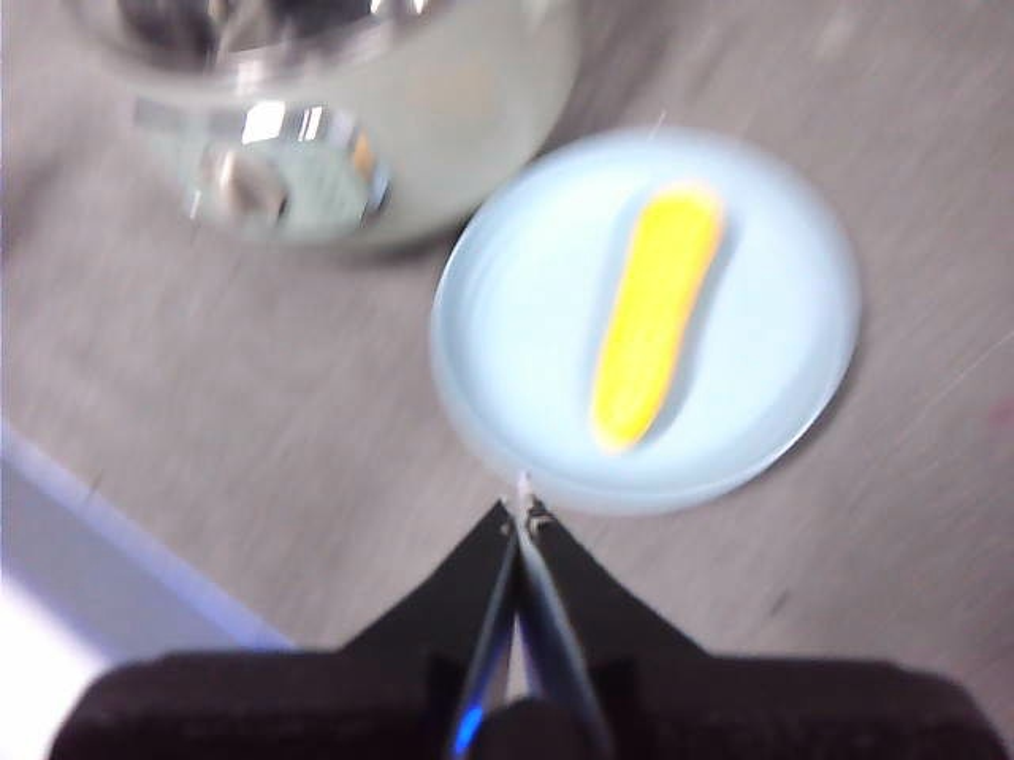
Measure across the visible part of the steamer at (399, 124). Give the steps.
Real size: about 20.7 cm
Endpoints: (135, 124), (553, 124)
Apparent size = 553 - 135 = 418 px
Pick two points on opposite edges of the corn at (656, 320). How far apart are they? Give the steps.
Real size: about 3.6 cm
Endpoints: (613, 305), (685, 330)
Apparent size = sqrt((685 - 613)^2 + (330 - 305)^2) = 76 px
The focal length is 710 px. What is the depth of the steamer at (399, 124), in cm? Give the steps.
Depth = focal length * real size / apparent size = 710 * 20.7 / 418 = 35.2 cm
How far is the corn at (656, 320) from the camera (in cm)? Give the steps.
Depth = focal length * real size / apparent size = 710 * 3.6 / 76 = 33.6 cm
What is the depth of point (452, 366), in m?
0.358
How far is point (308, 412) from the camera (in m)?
0.380
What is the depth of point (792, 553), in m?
0.311
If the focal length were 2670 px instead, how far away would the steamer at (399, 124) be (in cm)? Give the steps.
Depth = focal length * real size / apparent size = 2670 * 20.7 / 418 = 132.2 cm
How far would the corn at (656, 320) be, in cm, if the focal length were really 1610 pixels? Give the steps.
Depth = focal length * real size / apparent size = 1610 * 3.6 / 76 = 76.3 cm
